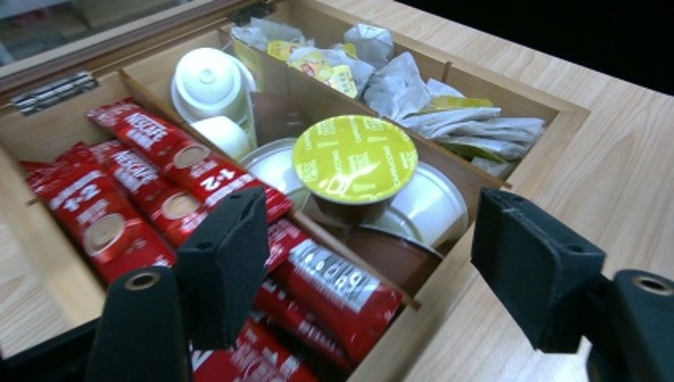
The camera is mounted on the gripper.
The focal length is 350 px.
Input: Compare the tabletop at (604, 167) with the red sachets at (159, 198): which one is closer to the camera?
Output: I'd say the red sachets.
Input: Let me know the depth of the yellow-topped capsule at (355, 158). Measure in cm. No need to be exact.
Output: 14 centimeters or so.
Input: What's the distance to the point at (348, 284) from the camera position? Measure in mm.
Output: 117 millimeters.
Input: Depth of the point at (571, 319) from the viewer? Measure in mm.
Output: It's roughly 66 millimeters from the lens.
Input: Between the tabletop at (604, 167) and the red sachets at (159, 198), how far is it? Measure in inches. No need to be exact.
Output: It comes to 12 inches.
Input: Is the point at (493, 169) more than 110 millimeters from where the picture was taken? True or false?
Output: True
